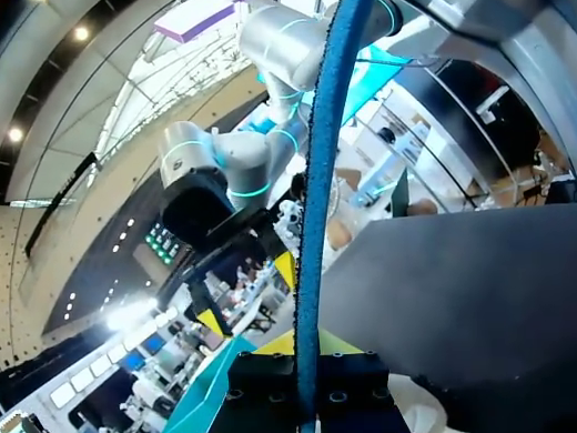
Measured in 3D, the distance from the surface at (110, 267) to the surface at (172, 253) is 2.2m.
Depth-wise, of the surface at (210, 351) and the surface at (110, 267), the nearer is the surface at (210, 351).
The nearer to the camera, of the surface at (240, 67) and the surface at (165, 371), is the surface at (165, 371).
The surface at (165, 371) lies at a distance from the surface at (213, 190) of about 6.3m.
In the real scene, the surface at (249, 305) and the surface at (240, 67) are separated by 5.6m, point to point.
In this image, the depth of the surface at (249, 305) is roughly 2.9m.
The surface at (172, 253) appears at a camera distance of 6.8m.
